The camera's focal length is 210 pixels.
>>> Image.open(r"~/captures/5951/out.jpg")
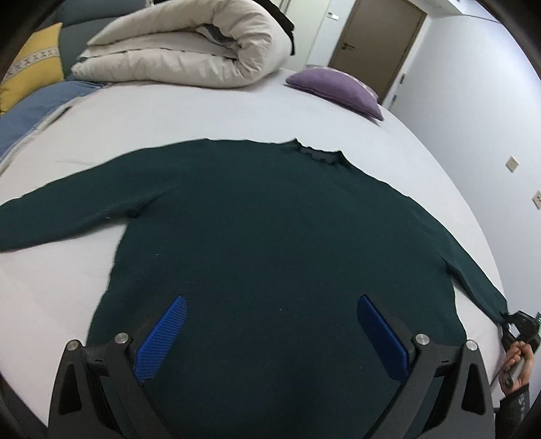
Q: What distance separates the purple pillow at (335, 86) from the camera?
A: 62.5 cm.
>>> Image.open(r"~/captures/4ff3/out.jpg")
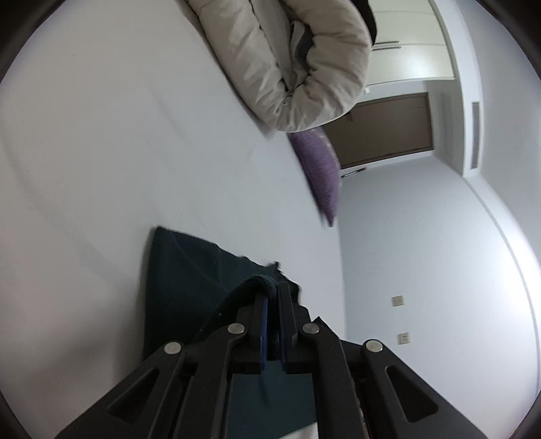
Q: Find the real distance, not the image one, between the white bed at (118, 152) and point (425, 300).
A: About 189.9 cm.
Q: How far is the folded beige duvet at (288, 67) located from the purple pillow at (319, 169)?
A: 42.4 cm
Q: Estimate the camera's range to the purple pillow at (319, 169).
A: 74.4 cm, roughly.
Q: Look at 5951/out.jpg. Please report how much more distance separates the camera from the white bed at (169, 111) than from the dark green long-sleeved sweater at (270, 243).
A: Approximately 14.6 cm.
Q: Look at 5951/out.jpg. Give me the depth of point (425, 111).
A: Around 138.4 cm.
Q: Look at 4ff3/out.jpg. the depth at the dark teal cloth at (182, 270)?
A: Somewhere near 17.2 cm.
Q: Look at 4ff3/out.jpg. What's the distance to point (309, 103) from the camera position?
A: 37.9 cm, roughly.
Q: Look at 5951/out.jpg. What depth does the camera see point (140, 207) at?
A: Close to 19.2 cm.
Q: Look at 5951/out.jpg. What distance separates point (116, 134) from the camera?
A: Its depth is about 27.7 cm.
